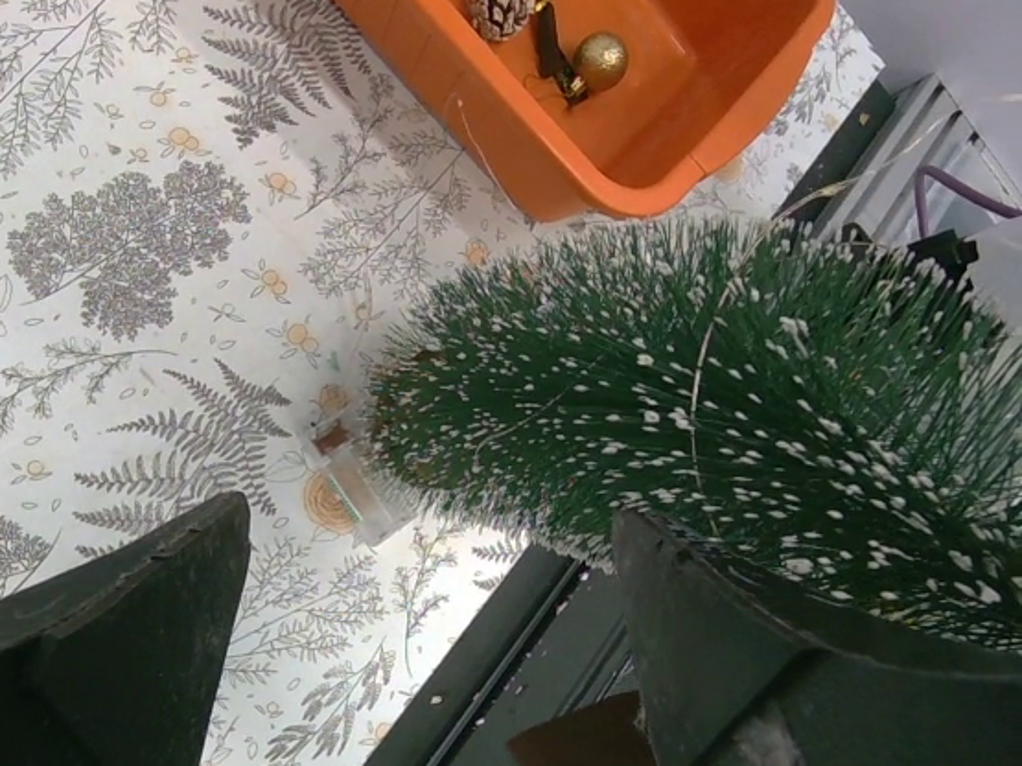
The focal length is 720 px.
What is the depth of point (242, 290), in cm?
41.6
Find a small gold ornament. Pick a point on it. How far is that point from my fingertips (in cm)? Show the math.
Where the fingertips would meet: pixel (426, 510), depth ≈ 14.9 cm
Small gold ornament: pixel (603, 59), depth ≈ 48.7 cm
Forward = object depth - fingertip depth = 48.7 - 14.9 = 33.8 cm
Right of the fingertips ≈ 11.6 cm
Down from the fingertips ≈ -26.3 cm
Total distance = sqrt(forward^2 + right^2 + down^2) = sqrt(33.8^2 + 11.6^2 + (-26.3)^2) = 44.4 cm
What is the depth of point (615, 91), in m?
0.53
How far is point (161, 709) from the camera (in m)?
0.10
